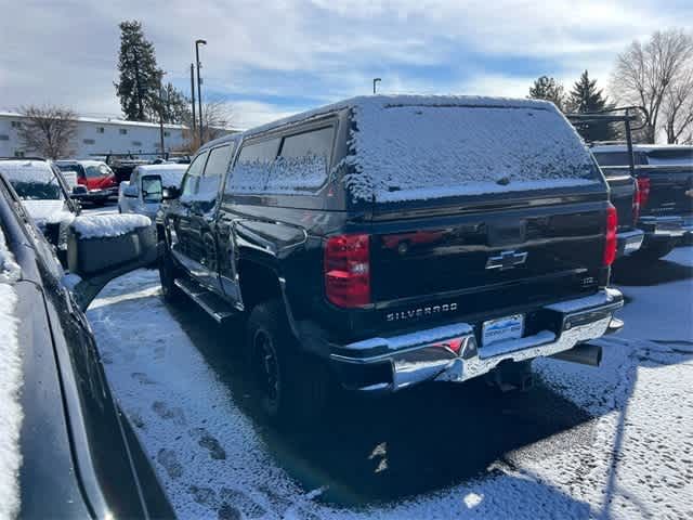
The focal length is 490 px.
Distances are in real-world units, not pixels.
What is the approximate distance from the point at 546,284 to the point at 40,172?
8114 mm

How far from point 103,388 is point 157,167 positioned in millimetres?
9587

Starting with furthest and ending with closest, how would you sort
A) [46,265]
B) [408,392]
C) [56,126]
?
1. [56,126]
2. [408,392]
3. [46,265]

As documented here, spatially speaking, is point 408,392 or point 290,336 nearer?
point 290,336

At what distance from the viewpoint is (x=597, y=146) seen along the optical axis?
9.00 meters

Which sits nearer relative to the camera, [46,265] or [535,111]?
[46,265]

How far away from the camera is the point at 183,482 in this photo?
9.02ft

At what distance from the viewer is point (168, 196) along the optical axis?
5.85 m

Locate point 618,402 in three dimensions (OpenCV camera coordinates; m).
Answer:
(1.96, 1.03, 3.54)

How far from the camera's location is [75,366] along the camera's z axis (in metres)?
1.34

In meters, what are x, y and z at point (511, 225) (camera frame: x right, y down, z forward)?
(0.94, -0.19, 2.81)

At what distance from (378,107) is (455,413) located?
2.15 m

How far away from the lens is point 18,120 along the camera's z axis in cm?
4541

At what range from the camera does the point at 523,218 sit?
2834 millimetres

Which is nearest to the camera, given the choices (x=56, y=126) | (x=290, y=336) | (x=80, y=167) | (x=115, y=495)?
(x=115, y=495)

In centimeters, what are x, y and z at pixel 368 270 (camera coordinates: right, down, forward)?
(11, 5, 247)

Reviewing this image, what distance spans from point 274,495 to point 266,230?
160 centimetres

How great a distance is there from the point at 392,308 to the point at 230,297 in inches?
80.7

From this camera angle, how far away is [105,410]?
1.34 metres

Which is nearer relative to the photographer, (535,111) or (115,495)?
(115,495)

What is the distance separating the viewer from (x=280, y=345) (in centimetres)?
308

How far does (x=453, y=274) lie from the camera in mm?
2693

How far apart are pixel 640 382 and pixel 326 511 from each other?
2731 millimetres
